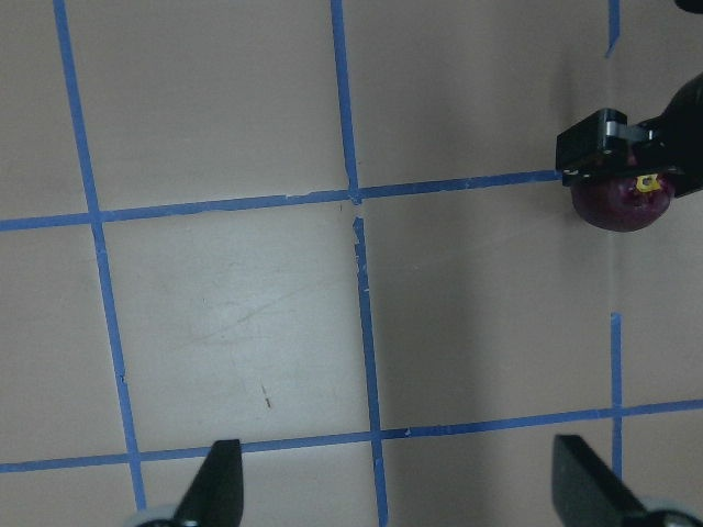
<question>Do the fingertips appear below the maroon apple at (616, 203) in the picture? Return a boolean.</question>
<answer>true</answer>
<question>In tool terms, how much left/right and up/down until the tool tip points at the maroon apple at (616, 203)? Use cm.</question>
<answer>19.5 to the right; 7.8 up</answer>
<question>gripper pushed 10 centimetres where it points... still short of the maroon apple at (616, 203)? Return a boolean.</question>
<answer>true</answer>
